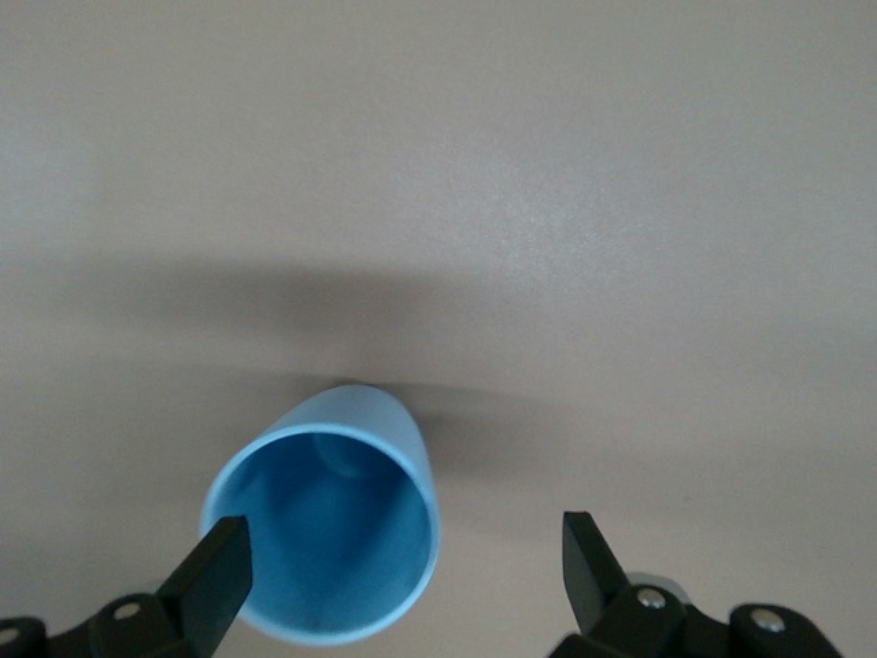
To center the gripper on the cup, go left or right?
left
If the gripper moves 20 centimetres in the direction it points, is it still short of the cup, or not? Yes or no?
no
